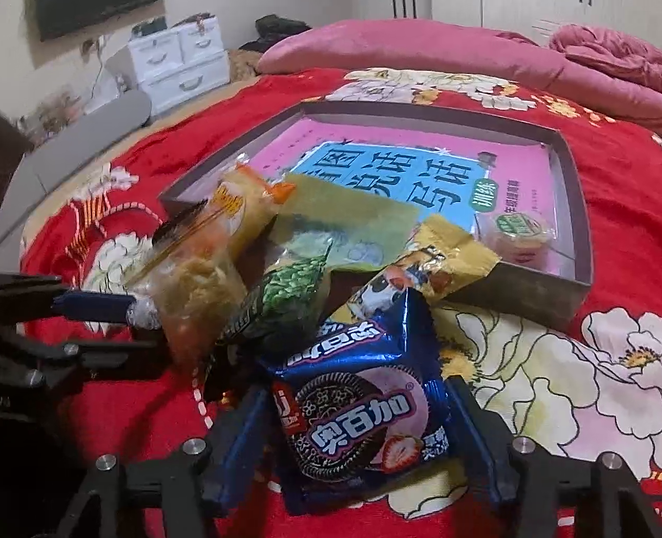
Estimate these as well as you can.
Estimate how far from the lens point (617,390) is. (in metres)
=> 0.090m
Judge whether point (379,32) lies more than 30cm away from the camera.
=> yes
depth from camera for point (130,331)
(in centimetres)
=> 15.3cm
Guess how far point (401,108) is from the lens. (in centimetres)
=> 32.1cm
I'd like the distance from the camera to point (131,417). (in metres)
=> 0.136m
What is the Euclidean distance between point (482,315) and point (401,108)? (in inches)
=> 10.6in
